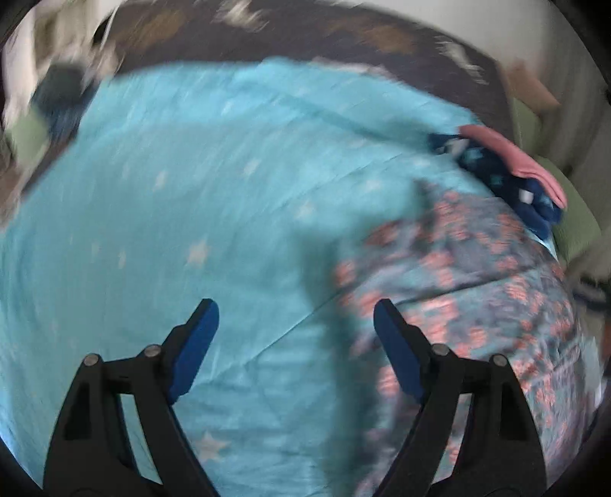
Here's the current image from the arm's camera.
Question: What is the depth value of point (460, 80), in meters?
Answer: roughly 0.601 meters

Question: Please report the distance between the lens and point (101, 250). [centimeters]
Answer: roughly 20.4 centimeters

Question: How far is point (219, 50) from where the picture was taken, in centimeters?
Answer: roughly 58.1 centimeters

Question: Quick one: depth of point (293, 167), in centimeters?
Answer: roughly 24.6 centimeters

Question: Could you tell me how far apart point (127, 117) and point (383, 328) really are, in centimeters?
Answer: roughly 69.8 centimeters

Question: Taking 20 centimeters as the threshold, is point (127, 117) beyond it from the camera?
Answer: yes

